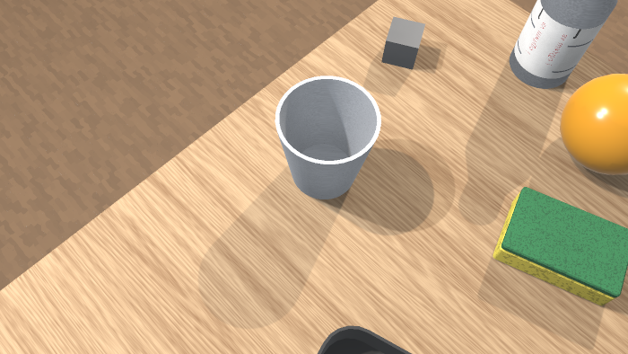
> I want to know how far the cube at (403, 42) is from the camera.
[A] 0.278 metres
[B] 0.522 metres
[B]
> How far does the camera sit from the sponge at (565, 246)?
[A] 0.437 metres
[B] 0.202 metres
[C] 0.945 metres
[A]
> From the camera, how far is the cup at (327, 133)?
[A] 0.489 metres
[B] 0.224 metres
[A]
